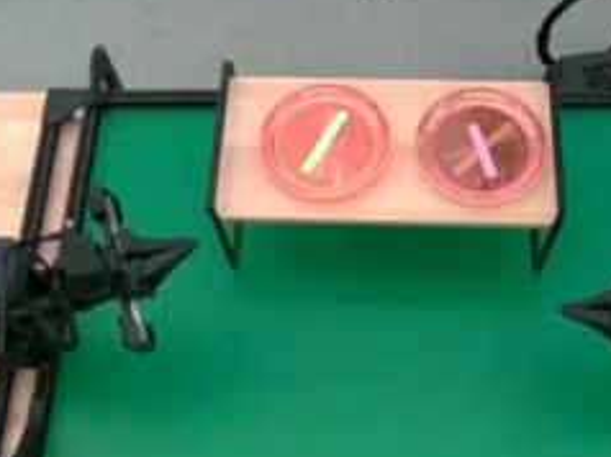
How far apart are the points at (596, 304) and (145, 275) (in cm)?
47.6
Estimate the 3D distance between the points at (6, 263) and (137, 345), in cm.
14.7
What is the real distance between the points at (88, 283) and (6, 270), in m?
0.076
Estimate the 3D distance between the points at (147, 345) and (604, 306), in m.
0.481
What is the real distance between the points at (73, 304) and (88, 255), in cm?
8.2
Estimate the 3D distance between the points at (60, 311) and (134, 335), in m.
0.095
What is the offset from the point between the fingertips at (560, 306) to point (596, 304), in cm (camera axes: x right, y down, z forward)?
3.5, -0.4, -1.5
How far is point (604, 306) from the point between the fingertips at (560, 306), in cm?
4.6
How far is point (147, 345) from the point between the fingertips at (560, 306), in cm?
43.7
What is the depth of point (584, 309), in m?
0.872
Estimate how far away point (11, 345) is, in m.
0.917
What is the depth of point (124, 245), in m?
0.850
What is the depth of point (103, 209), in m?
0.861
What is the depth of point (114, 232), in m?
0.882
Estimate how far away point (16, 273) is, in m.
0.788
